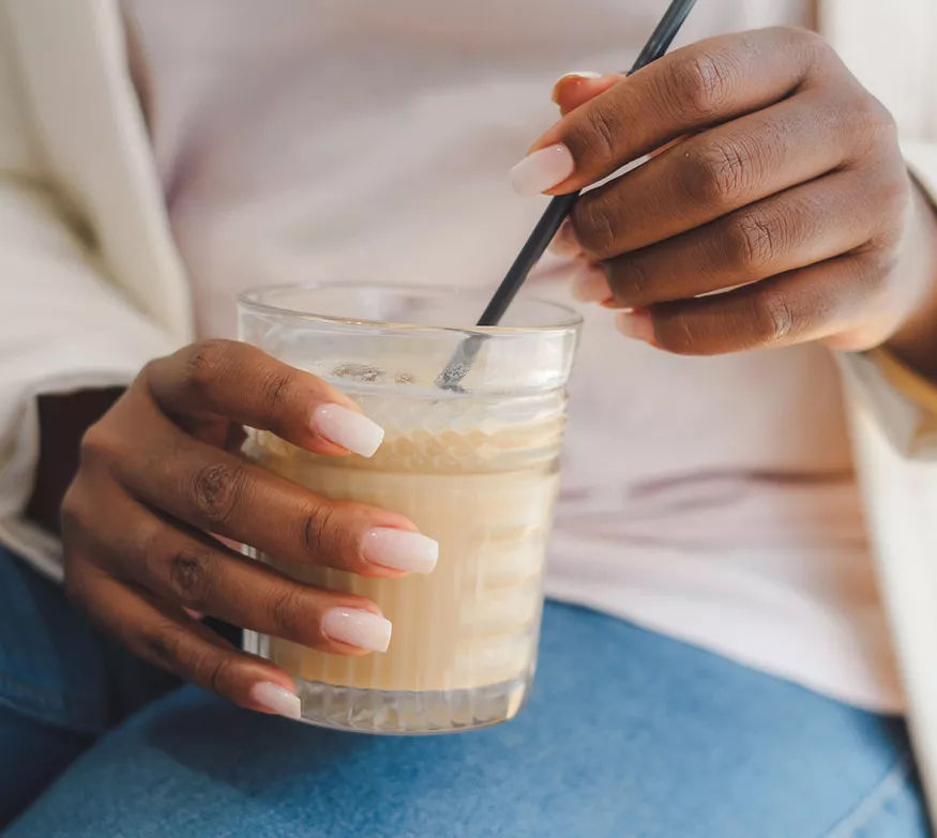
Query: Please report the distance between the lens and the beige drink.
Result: ~13.5 inches
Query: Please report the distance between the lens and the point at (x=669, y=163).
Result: ~12.8 inches
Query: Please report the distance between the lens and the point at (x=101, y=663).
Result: ~16.7 inches
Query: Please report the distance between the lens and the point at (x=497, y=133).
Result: ~18.1 inches
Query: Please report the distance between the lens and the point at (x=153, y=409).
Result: ~14.4 inches
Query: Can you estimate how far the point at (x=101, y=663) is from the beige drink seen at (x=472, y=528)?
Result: ~5.7 inches
